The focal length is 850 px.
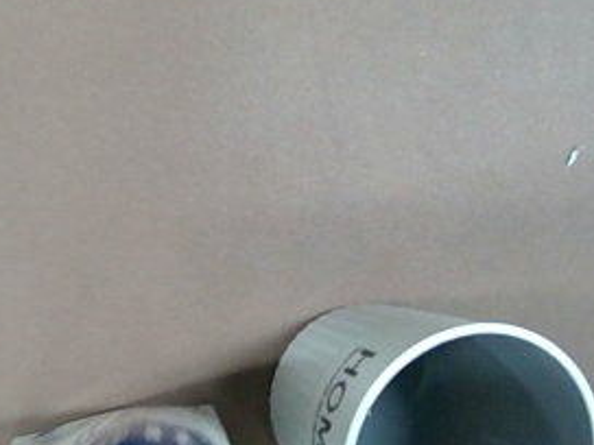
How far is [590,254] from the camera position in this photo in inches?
14.07

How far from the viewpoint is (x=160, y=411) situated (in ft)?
0.999

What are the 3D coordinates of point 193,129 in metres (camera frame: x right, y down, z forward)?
(-0.038, -0.033, 0.313)

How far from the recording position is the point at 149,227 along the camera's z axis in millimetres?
308

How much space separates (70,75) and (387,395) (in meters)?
0.169

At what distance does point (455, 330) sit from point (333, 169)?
10.4 centimetres

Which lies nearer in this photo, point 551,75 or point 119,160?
point 119,160

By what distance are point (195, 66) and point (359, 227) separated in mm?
86

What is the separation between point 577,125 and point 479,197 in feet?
0.171

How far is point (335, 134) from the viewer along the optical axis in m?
0.327

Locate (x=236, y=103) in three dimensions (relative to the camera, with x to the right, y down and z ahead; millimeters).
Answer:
(-23, -43, 317)

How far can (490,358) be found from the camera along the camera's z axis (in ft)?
0.951

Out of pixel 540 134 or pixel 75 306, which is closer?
pixel 75 306

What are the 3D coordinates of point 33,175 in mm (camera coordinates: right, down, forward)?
(-93, -16, 297)

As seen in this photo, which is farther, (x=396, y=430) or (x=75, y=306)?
(x=396, y=430)

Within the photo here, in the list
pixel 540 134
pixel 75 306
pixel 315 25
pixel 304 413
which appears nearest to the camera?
pixel 304 413

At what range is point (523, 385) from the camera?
0.276 metres

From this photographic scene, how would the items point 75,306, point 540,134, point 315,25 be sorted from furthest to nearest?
point 540,134
point 315,25
point 75,306

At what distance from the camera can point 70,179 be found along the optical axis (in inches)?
11.84

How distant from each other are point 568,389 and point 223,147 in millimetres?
148

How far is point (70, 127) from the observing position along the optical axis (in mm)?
301

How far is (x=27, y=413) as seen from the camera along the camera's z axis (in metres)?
0.296

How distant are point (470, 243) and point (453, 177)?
27 millimetres
